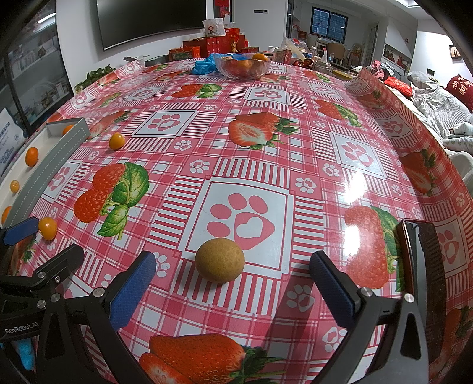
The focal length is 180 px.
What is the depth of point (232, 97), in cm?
25.9
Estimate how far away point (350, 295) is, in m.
0.061
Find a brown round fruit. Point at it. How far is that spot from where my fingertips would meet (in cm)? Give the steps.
Where the fingertips would meet: pixel (233, 252), depth ≈ 12.9 cm
Brown round fruit: pixel (219, 258), depth ≈ 9.1 cm
Ahead = object depth - fingertip depth = 9.1 - 12.9 = -3.8 cm
Right of the fingertips ≈ -0.8 cm
Down from the fingertips ≈ -0.8 cm
Total distance = √(ahead² + right² + down²) = √((-3.8)² + (-0.8)² + (-0.8)²) = 4.0 cm
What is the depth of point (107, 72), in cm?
108.5
